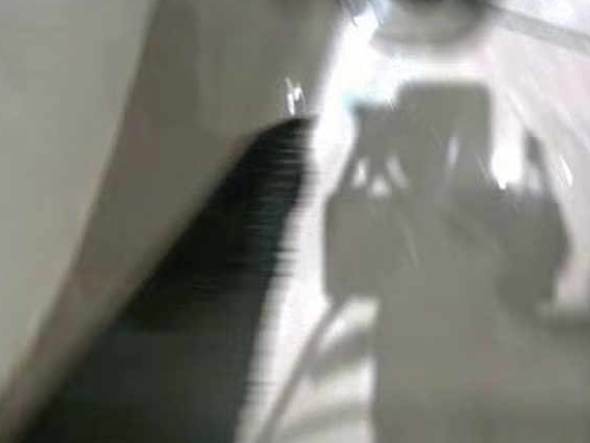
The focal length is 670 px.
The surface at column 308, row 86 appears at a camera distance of 0.33 m.
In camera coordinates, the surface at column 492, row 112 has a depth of 0.32 m.
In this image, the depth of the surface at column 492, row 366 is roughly 0.34 m.
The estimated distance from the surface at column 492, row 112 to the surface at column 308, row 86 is 0.09 m.
